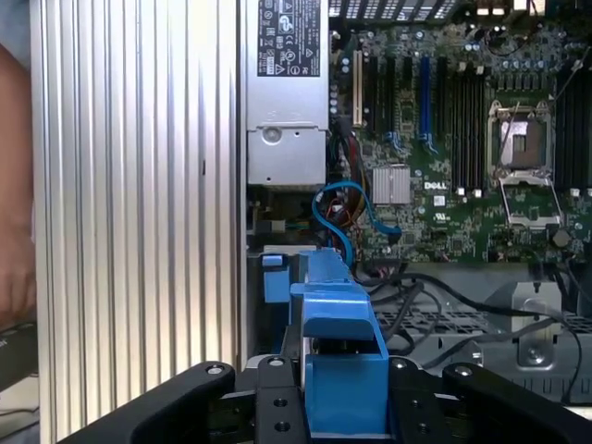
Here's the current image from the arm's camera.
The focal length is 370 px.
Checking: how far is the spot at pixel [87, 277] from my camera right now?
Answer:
45.8 cm.
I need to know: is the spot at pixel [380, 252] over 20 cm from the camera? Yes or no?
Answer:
Yes.
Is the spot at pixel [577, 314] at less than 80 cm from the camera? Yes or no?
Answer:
Yes.
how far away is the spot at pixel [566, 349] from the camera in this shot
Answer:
36.5 cm.
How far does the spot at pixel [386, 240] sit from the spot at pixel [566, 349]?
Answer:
21.1 cm.
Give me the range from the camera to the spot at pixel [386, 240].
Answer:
44.1 cm.
